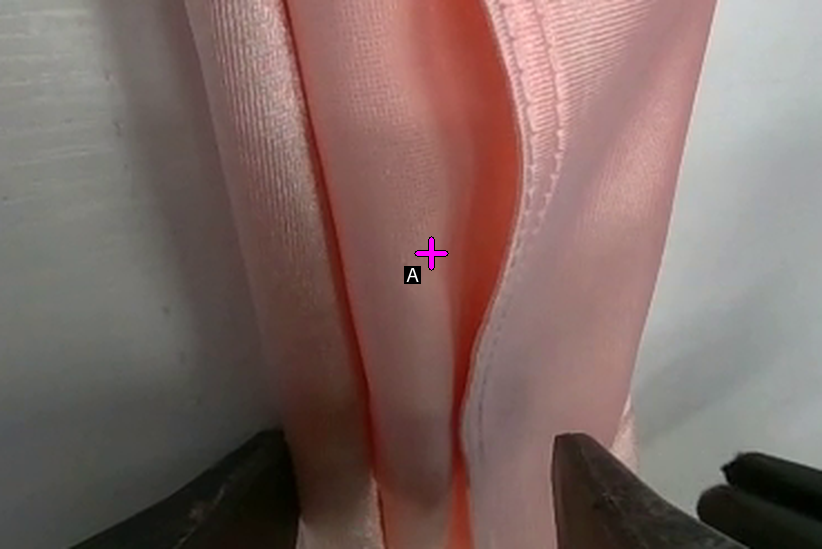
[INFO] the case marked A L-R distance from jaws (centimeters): right 0.2
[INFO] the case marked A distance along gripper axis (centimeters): 0.7
